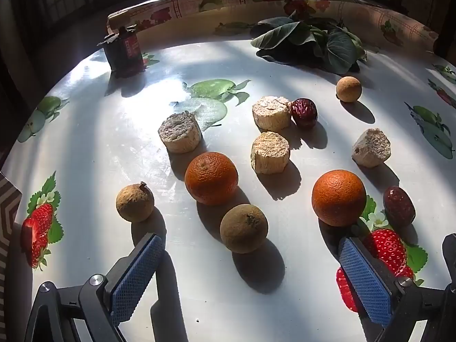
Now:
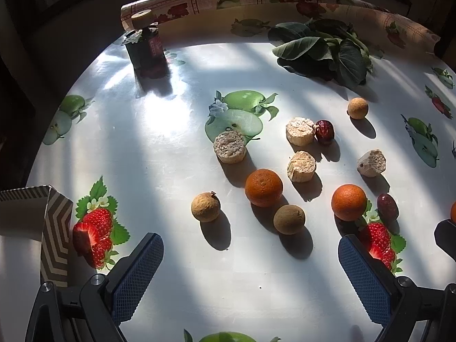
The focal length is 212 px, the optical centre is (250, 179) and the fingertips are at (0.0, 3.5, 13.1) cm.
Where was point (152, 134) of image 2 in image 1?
[109, 127]
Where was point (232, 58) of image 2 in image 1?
[208, 53]
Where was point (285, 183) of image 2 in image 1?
[246, 174]
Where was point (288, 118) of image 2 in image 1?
[257, 100]
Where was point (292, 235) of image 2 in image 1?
[249, 254]
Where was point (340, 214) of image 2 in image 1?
[325, 216]
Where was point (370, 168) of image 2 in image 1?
[369, 152]
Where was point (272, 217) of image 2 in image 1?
[219, 222]
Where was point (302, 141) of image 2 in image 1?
[274, 123]
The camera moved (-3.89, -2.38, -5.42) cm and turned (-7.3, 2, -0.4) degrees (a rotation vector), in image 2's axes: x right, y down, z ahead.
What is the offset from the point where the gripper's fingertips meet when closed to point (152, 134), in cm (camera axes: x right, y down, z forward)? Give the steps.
Match in image 1: (109, 127)
Lens distortion: too large to triangulate
Estimated depth ~ 21.4 cm
Right of the camera ~ -11.0 cm
Down from the camera ~ -5.0 cm
From the fingertips = (right, down, depth) - fingertips = (-11.0, -5.0, 21.4) - (0.0, 3.5, 13.1) = (-11.0, -8.5, 8.3) cm
Between the fingers? no
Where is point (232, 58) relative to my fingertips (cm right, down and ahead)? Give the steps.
Match in image 1: (208, 53)
Lens distortion: too large to triangulate
Estimated depth ~ 28.3 cm
Right of the camera ~ -2.8 cm
Down from the camera ~ -18.3 cm
From the fingertips = (right, down, depth) - fingertips = (-2.8, -18.3, 28.3) - (0.0, 3.5, 13.1) = (-2.8, -21.8, 15.2) cm
Between the fingers? no
